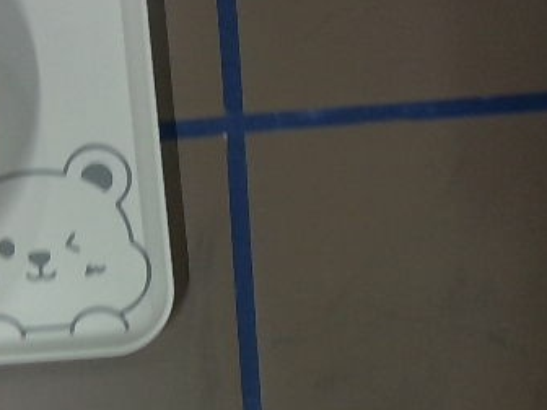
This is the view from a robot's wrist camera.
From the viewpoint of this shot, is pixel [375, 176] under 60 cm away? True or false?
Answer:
true
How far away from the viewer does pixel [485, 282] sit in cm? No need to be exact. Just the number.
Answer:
40
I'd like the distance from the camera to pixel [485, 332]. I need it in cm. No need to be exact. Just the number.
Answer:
40
